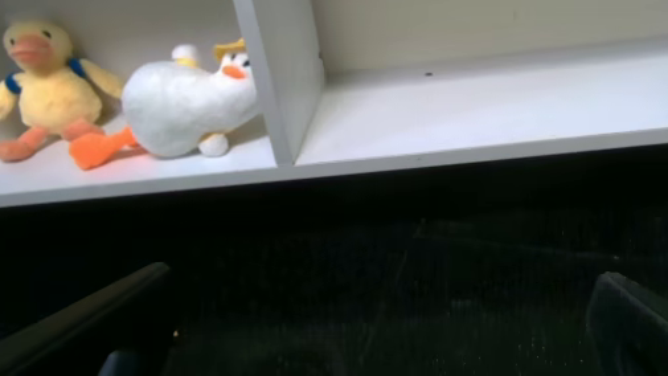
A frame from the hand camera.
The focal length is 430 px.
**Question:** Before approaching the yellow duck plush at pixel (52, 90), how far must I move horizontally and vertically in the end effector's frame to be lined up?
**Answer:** Left: 31 cm, then down: 7 cm

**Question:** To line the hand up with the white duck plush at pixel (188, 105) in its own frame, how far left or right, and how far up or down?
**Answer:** Left: 15 cm, then down: 6 cm

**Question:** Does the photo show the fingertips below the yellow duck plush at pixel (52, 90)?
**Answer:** Yes

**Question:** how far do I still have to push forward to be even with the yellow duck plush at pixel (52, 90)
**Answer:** About 29 cm

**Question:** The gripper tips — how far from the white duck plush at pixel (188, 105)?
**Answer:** About 28 cm

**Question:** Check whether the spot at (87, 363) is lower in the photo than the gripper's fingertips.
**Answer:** Yes

